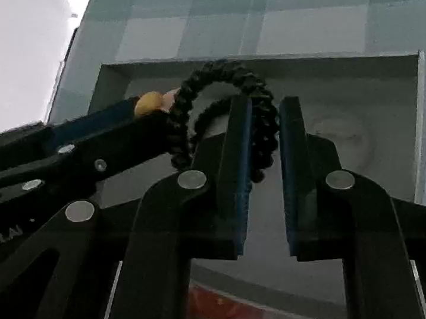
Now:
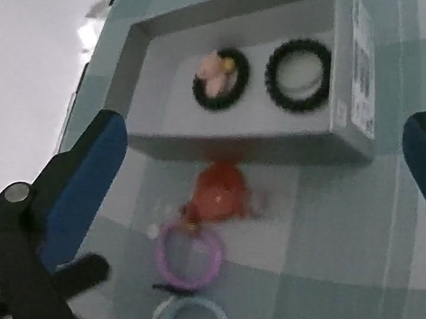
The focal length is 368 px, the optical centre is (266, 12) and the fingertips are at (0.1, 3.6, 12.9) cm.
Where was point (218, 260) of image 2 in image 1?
out of view
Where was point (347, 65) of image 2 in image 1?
[421, 191]
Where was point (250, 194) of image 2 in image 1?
[261, 313]
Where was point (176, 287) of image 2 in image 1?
out of view
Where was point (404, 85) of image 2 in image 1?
out of view
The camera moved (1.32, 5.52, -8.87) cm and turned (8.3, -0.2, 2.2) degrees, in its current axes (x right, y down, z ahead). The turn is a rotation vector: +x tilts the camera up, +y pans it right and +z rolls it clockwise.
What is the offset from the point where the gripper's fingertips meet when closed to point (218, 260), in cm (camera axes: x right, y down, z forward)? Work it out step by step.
Same point in image 1: out of view, so can't triangulate
Depth ≈ 19.2 cm
Right of the camera ≈ -3.1 cm
Down from the camera ≈ 15.7 cm
Offset = (right, down, depth) - fingertips = (-3.1, 15.7, 19.2) - (0.1, 3.6, 12.9) = (-3.2, 12.1, 6.3) cm
Would closing now pinch that exact spot? no
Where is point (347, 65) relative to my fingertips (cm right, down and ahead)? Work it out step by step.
Same point in image 1: (421, 191)
Lens distortion: too large to triangulate
Depth ≈ 17.9 cm
Right of the camera = (x - centre x) * depth / focal length = (347 - 266) * 17.9 / 368 = 3.9 cm
Down from the camera = (y - centre y) * depth / focal length = (65 - 12) * 17.9 / 368 = 2.6 cm
Offset = (right, down, depth) - fingertips = (3.9, 2.6, 17.9) - (0.1, 3.6, 12.9) = (3.8, -1.0, 5.0) cm
Would closing now pinch that exact spot? no
